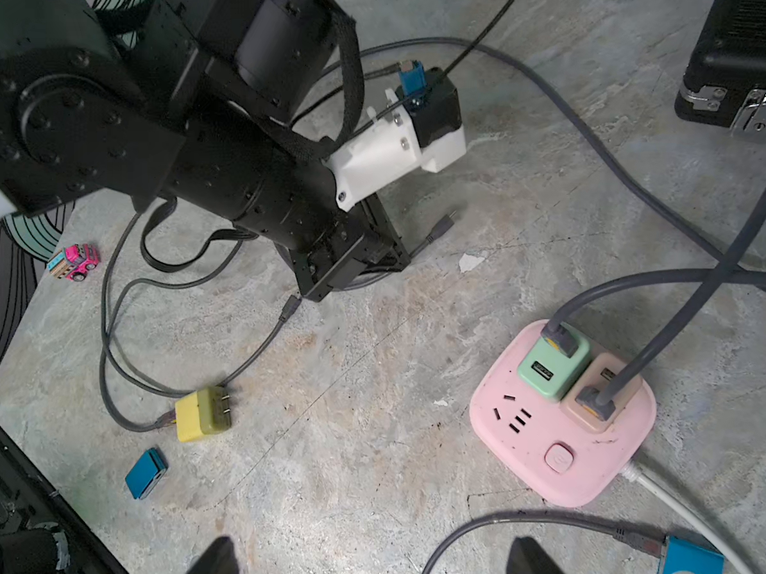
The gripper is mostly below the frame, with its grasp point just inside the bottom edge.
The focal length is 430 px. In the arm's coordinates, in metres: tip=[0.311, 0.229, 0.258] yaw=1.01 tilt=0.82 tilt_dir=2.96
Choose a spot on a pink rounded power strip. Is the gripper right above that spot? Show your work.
Pink rounded power strip: pixel (565, 458)
Spot straight below the gripper: (495, 486)
Gap right in the image ≈ 0.049 m
Gap up in the image ≈ 0.019 m
Image right, in the arm's axes = (cos(yaw), sin(yaw)) = (cos(1.01), sin(1.01)) = (0.532, 0.847)
Image up, in the arm's axes = (-sin(yaw), cos(yaw)) = (-0.847, 0.532)
Move = gap right * image right + gap up * image up = 0.049 * (0.532, 0.847) + 0.019 * (-0.847, 0.532) = (0.010, 0.052) m
New position = tip + move = (0.311, 0.229) + (0.010, 0.052) = (0.321, 0.281) m
Distance to move = sqrt(0.010^2 + 0.052^2) = 0.053 m
Lined up (within 0.02 m)? 0.053 >= 0.02, so no
